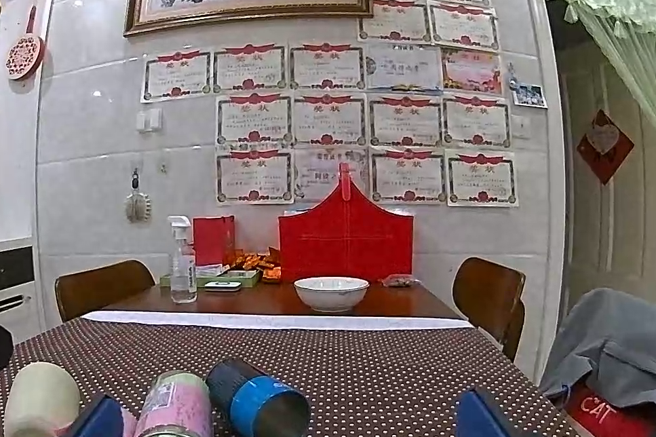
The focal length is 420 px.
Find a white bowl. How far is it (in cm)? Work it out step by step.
Pixel: (322, 293)
Endpoints: (298, 295), (364, 295)
Apparent size = 364 - 298 = 66 px
Actual size ≈ 14.6 cm
Depth = focal length × actual size / apparent size = 420 × 14.6 / 66 = 92.9 cm
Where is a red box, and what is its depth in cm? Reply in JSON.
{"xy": [213, 235], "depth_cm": 137.7}
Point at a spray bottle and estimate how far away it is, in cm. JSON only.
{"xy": [183, 262], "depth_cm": 103.9}
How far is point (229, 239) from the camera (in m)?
1.443
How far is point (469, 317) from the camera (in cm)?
113.0
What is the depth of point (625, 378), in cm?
51.5
